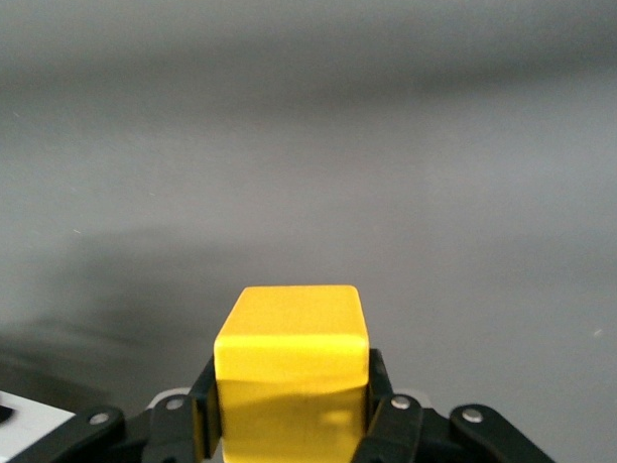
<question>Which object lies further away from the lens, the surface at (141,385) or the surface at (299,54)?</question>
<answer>The farther one is the surface at (141,385).</answer>
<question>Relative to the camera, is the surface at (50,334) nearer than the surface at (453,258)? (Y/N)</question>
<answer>N</answer>
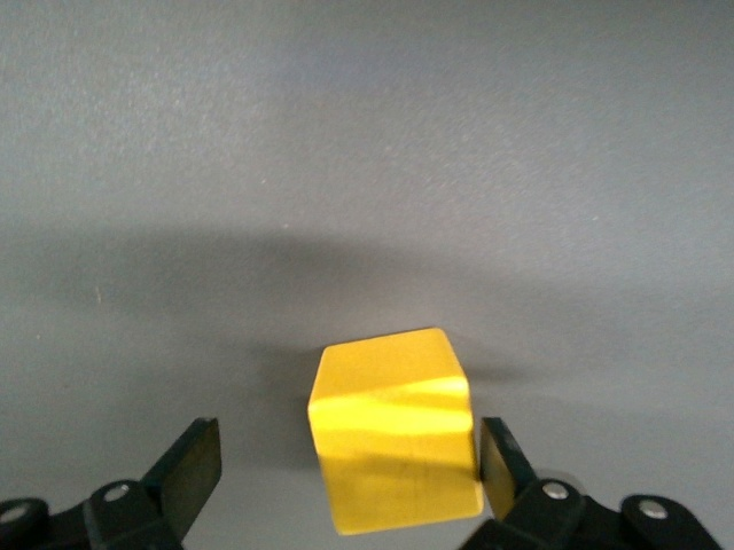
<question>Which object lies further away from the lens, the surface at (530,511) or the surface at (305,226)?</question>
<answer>The farther one is the surface at (305,226).</answer>
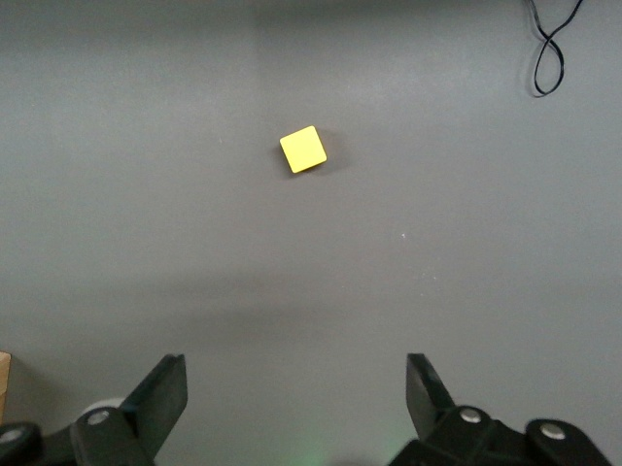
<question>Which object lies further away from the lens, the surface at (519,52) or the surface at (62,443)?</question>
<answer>The farther one is the surface at (519,52).</answer>
